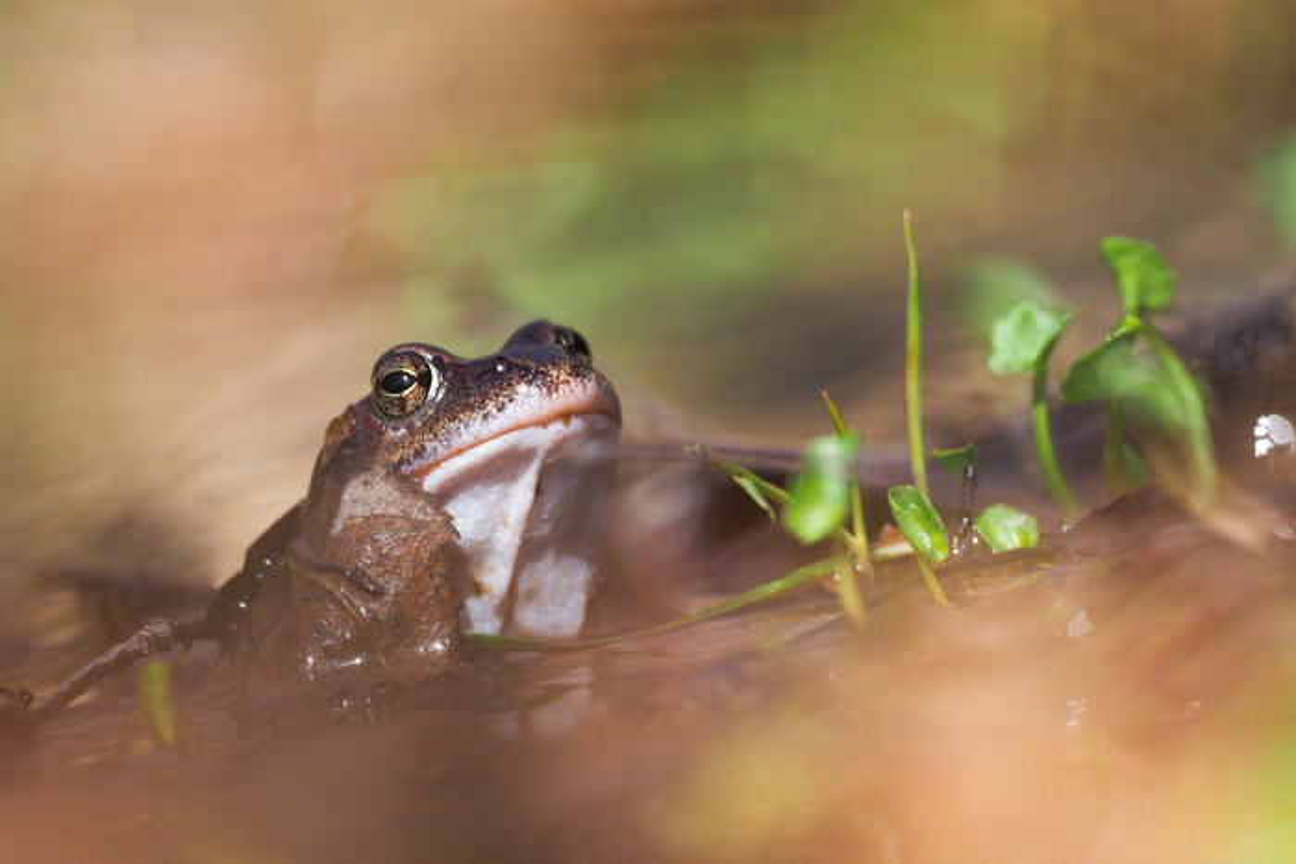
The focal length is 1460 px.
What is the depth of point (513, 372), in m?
0.166
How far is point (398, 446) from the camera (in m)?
0.171
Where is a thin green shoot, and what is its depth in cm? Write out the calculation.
Pixel: (915, 367)
Edge pixels: (908, 211), (922, 493)
Size in pixels = √((922 - 908)² + (493 - 211)²) = 282 px
Actual size ≈ 3.1 cm
Depth = focal length × actual size / size in pixels = 1460 × 3.1 / 282 = 16.0 cm
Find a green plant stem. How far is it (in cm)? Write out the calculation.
Pixel: (667, 628)
Edge pixels: (467, 642), (937, 587)
Size in pixels = √((937 - 467)² + (642 - 587)²) = 473 px
Actual size ≈ 4.9 cm
Depth = focal length × actual size / size in pixels = 1460 × 4.9 / 473 = 15.1 cm
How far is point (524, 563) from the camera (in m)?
0.176
